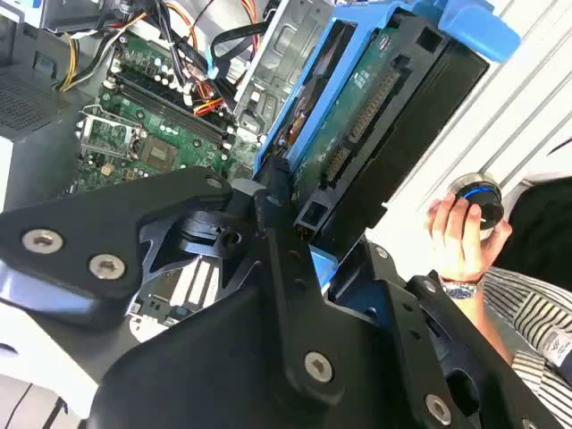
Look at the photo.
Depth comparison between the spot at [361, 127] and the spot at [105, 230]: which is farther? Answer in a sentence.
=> Ranking the spot at [361, 127] and the spot at [105, 230] by depth, the farther comes out as the spot at [361, 127].
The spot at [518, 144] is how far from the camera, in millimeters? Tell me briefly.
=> The spot at [518, 144] sits 463 mm from the camera.
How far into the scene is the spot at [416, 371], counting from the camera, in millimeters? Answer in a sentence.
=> The picture puts the spot at [416, 371] at a depth of 72 mm.
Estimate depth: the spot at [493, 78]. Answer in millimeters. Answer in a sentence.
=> From the viewpoint of this photo, the spot at [493, 78] is 421 mm away.
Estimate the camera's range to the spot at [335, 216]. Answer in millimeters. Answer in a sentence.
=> Looking through the camera, the spot at [335, 216] is about 116 mm away.
